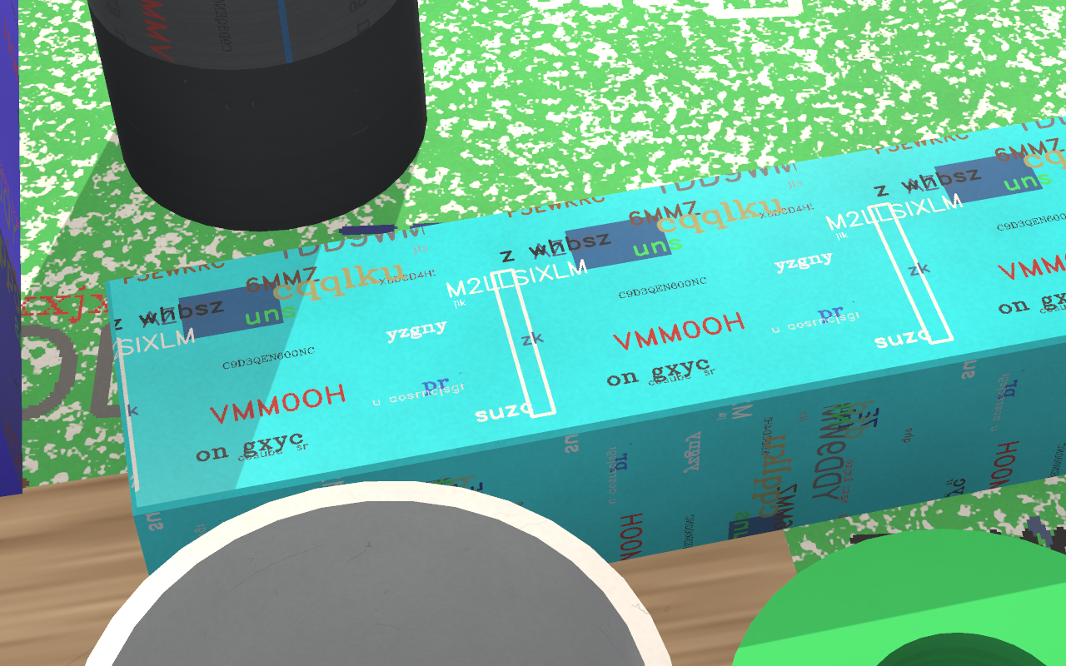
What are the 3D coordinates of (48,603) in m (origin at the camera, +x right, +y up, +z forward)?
(-0.078, -0.044, 0.349)

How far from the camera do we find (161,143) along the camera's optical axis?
15.50 inches

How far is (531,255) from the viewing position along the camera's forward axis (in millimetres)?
347

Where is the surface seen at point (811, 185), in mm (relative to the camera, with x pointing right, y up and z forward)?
(46, 24, 356)

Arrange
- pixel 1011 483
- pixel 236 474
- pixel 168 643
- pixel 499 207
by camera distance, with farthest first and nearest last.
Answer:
pixel 499 207
pixel 1011 483
pixel 236 474
pixel 168 643

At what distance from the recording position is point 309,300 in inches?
13.46

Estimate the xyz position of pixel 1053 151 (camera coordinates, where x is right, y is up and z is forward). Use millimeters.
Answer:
(87, 30, 360)

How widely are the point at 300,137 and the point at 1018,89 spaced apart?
0.14 meters

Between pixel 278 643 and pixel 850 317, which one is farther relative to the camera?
pixel 850 317

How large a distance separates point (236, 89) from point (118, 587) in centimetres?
8.9

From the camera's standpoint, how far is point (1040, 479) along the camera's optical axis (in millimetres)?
359

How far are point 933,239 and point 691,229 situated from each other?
0.04 m

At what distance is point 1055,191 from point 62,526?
172 mm

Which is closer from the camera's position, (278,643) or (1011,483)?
(278,643)

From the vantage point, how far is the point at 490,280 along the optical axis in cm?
34.4

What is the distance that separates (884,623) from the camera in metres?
0.32

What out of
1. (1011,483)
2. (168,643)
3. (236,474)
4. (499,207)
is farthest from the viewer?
(499,207)

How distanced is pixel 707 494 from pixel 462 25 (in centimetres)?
13.9

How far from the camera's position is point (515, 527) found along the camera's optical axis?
25.6 cm

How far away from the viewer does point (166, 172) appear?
0.40m

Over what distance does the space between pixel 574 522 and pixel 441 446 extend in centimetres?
3.0

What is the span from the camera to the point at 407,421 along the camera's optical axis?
32.5cm
